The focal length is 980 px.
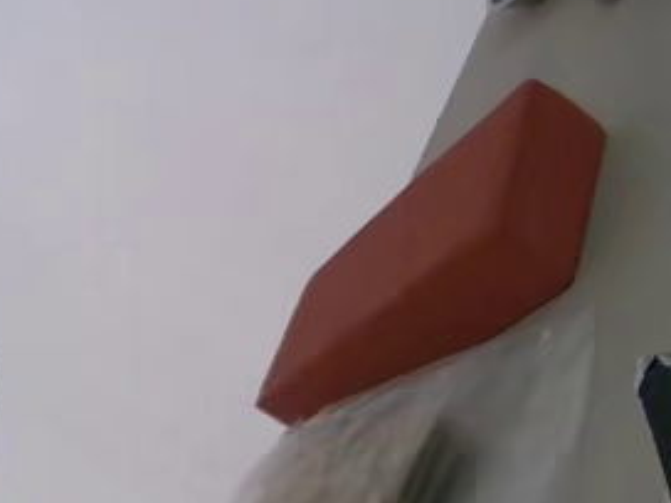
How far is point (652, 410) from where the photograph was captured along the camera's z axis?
0.11 metres

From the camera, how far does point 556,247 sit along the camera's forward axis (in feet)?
1.37

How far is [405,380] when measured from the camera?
481 mm

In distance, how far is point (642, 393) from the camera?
11.2cm

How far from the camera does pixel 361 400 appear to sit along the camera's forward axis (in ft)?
1.68

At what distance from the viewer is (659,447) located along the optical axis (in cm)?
10.8
